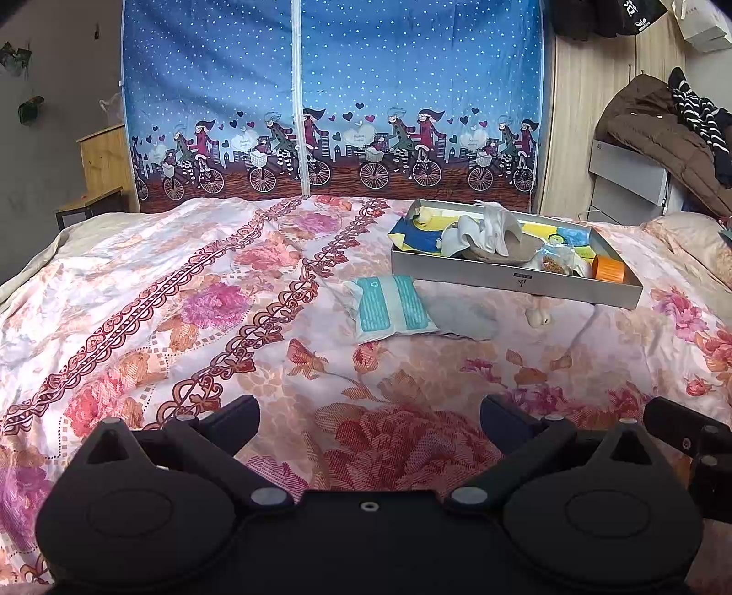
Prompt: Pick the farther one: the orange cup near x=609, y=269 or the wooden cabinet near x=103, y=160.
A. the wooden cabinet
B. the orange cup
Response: A.

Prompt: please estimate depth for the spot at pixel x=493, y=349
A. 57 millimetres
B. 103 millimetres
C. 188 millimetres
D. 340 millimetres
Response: D.

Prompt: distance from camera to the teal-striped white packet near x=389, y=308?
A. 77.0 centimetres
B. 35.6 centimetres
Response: B.

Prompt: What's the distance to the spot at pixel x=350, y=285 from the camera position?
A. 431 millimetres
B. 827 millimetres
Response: A.

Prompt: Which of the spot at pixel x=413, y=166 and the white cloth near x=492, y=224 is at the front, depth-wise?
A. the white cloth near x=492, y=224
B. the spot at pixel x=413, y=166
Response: A.

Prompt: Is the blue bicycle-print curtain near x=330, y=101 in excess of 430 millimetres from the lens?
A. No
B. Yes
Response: B.

